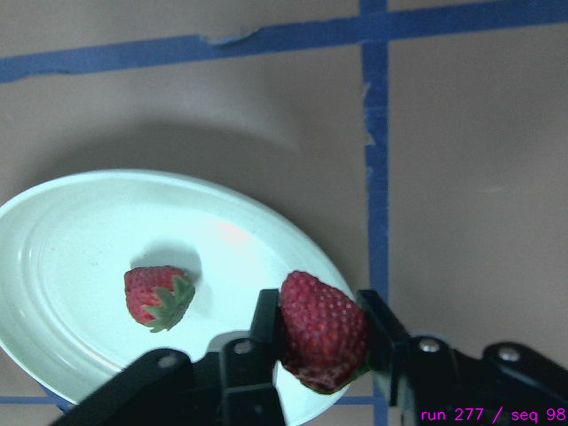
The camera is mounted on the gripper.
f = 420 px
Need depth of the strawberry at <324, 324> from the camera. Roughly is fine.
125 millimetres
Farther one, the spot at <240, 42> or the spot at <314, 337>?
the spot at <240, 42>
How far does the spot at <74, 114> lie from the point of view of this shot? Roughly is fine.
173 millimetres
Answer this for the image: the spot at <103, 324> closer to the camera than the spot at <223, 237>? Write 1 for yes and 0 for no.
0
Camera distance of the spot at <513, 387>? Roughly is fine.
94 millimetres
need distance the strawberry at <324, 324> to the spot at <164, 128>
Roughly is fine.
105 millimetres
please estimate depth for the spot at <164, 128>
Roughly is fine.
174 millimetres
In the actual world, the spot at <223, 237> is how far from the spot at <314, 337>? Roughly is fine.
83 millimetres
